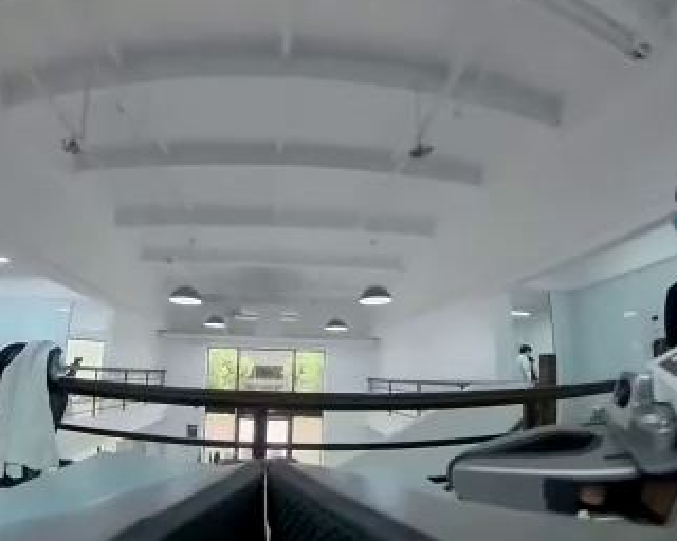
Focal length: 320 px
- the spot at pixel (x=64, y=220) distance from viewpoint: 3.37 m
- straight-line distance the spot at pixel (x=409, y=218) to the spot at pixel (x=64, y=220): 5.46 m
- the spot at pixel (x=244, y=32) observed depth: 2.35 m
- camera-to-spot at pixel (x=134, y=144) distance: 3.42 m
